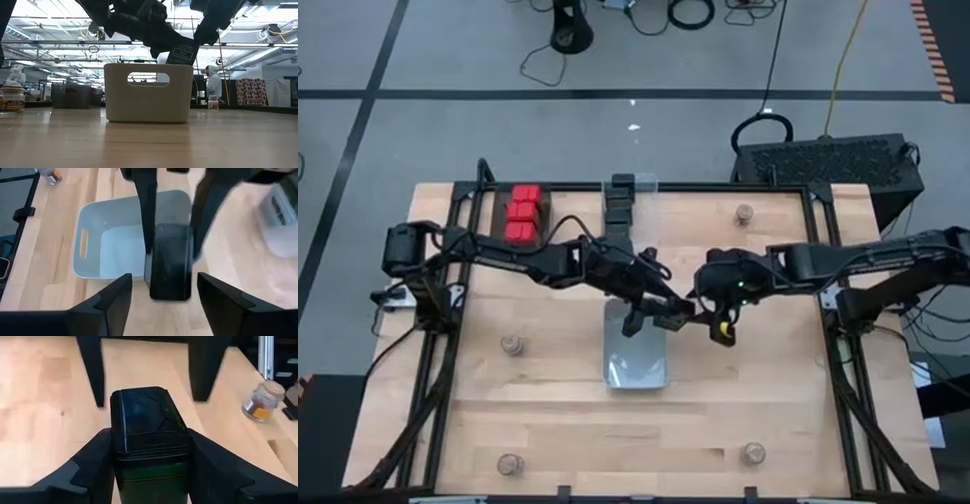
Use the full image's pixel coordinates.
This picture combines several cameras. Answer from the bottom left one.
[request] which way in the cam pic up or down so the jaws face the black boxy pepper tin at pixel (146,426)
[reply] Up
